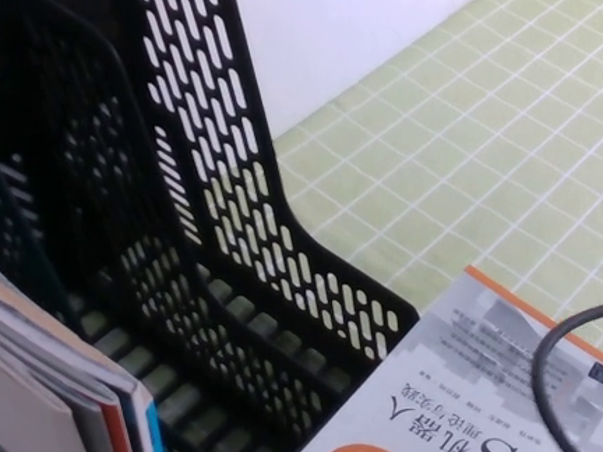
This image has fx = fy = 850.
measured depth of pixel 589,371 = 521 mm
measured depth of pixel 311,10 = 738 mm
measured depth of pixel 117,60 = 428 mm
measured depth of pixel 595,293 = 707 mm
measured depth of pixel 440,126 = 832 mm
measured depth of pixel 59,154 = 536 mm
